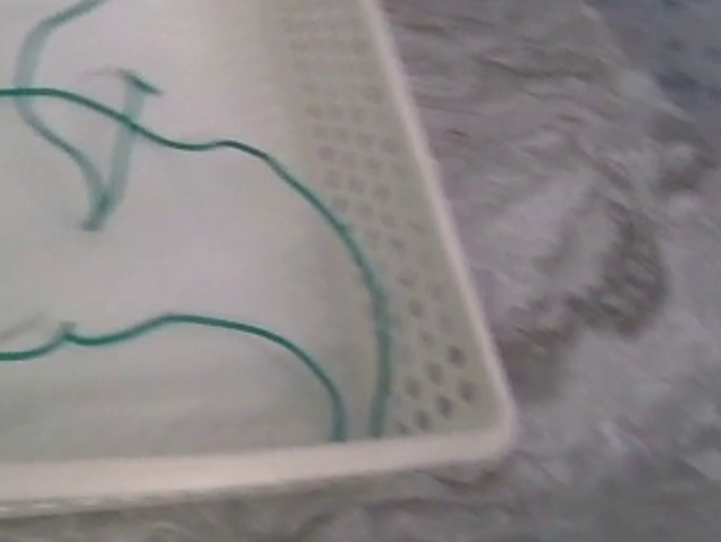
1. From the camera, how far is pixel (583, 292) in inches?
19.6
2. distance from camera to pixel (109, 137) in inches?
15.3
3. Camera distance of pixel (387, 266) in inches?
14.7
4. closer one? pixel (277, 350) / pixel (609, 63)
pixel (277, 350)
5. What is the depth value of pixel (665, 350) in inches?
19.9
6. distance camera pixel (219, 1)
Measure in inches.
18.6
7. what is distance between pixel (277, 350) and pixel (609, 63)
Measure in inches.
15.8
